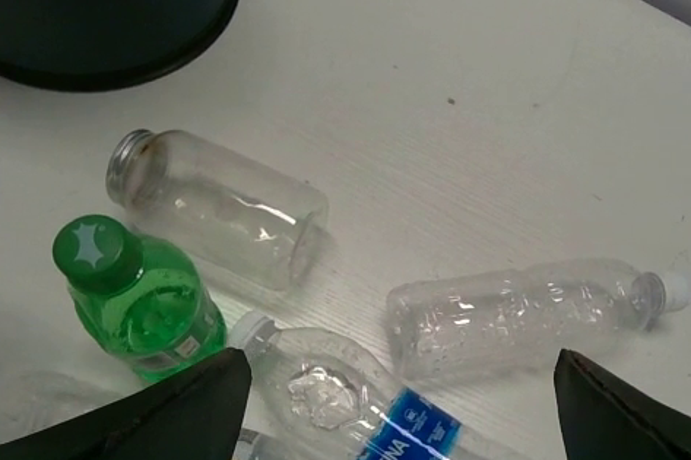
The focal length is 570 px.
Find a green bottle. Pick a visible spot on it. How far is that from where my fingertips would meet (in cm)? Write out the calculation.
Where the fingertips would meet: pixel (401, 364), depth ≈ 14.9 cm
Green bottle: pixel (143, 305), depth ≈ 26.2 cm
Forward = object depth - fingertip depth = 26.2 - 14.9 = 11.3 cm
Right of the fingertips ≈ -12.3 cm
Down from the fingertips ≈ -1.4 cm
Total distance = sqrt(forward^2 + right^2 + down^2) = sqrt(11.3^2 + (-12.3)^2 + (-1.4)^2) = 16.8 cm
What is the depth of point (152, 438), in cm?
9.7
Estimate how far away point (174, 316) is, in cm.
27.8
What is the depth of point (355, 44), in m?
0.481
